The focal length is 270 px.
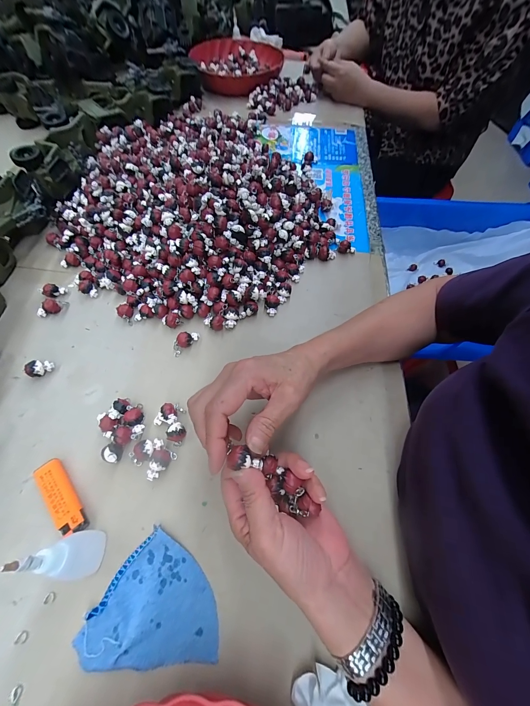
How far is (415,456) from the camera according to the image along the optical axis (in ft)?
0.84

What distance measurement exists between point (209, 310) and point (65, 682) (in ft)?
1.21

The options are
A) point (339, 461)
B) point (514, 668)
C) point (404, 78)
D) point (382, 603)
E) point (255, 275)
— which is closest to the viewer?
point (514, 668)

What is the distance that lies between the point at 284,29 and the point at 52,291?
3.965 feet

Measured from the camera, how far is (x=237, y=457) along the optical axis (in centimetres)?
21.3

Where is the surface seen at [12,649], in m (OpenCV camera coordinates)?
(-0.211, 0.248, 0.230)

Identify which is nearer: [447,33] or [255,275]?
[255,275]

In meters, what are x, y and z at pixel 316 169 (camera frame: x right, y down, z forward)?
(0.105, -0.372, 0.555)

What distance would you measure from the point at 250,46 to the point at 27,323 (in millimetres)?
958

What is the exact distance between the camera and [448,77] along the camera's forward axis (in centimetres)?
66.2

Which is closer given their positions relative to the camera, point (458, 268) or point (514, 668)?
point (514, 668)

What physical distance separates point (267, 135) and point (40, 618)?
2.742 ft

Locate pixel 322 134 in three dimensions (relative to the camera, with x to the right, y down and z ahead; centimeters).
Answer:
(12.6, -48.1, 60.5)

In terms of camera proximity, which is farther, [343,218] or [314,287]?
[343,218]

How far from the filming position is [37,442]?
312 mm

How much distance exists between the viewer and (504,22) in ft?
1.89

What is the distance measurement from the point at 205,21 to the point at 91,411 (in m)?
1.02

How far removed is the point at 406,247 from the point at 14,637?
0.97 m

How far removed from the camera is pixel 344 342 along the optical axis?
30.1 centimetres

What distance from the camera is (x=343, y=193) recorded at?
516 mm

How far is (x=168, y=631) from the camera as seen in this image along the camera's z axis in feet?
0.76

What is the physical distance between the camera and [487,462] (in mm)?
186

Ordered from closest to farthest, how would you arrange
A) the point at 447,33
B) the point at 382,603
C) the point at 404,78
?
the point at 382,603 < the point at 447,33 < the point at 404,78
